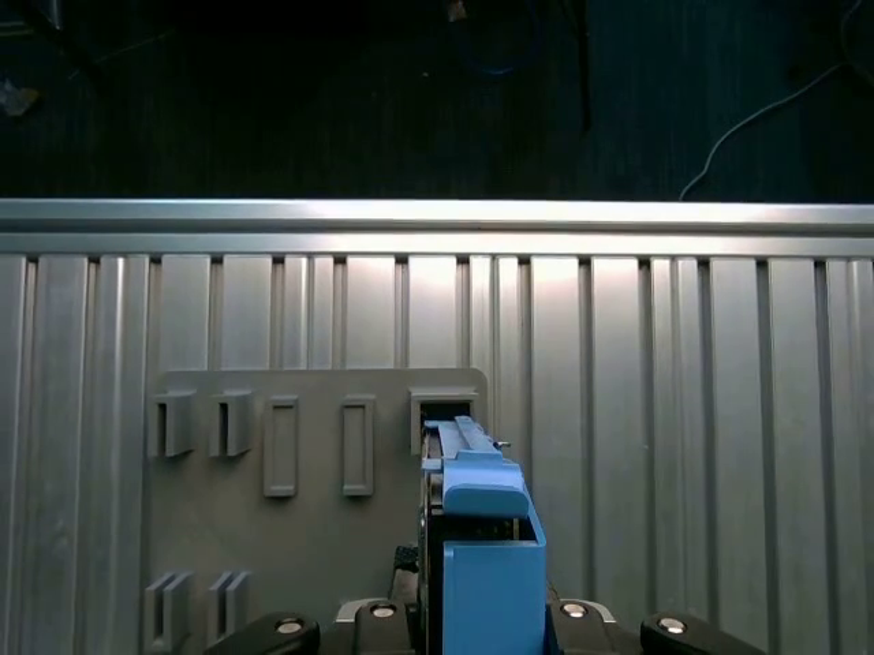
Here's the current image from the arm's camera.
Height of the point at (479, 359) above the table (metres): 0.000
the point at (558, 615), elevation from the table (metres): 0.233
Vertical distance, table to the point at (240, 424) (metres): 0.022
